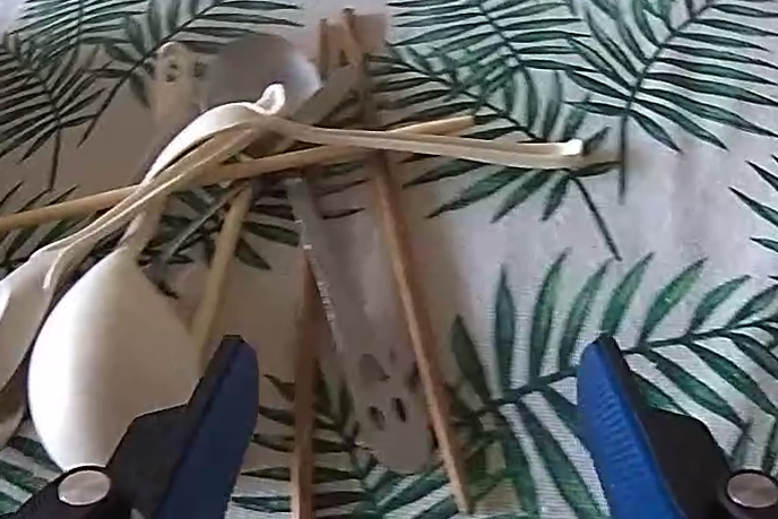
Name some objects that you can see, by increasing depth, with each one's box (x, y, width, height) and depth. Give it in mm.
- white plastic spoon: [27, 84, 257, 384], 168 mm
- wooden chopstick: [191, 182, 66, 181], 199 mm
- wooden chopstick: [337, 10, 137, 504], 231 mm

